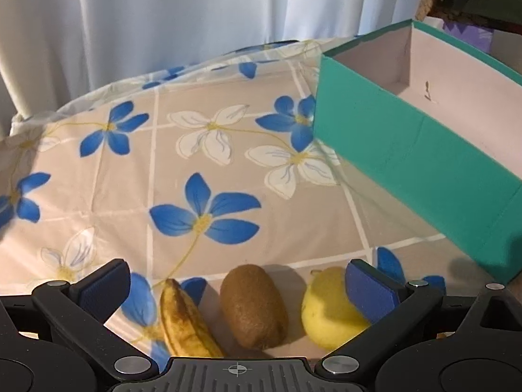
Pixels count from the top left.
| the kiwi @ column 254, row 311 ↔ the pale yellow round fruit @ column 330, row 320 distance | 5.4 cm |
| the kiwi span across | 4.4 cm |
